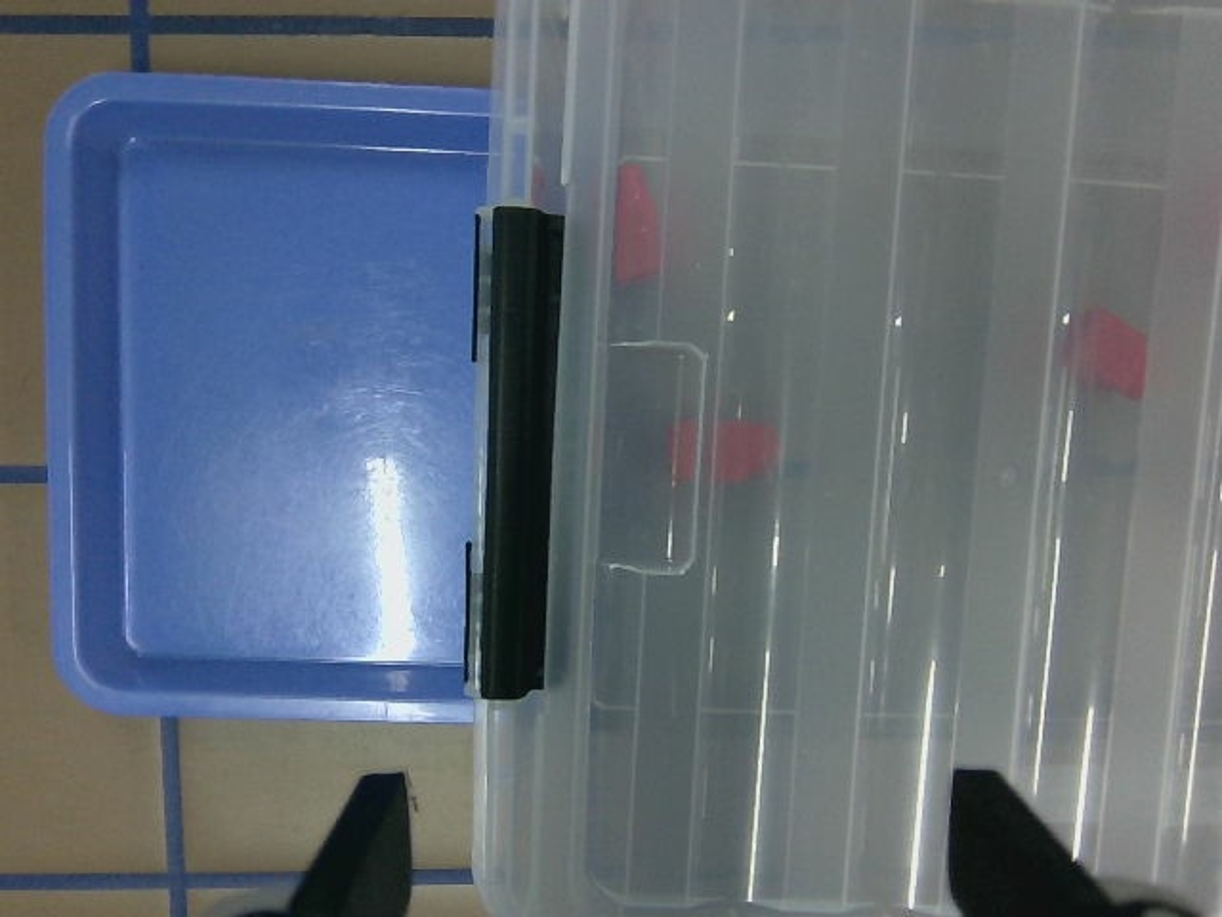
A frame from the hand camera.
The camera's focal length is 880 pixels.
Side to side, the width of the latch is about 2.7 cm.
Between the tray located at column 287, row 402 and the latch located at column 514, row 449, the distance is 22.3 cm.
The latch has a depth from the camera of 31.7 cm.
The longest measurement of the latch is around 17.7 cm.
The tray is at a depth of 48.4 cm.
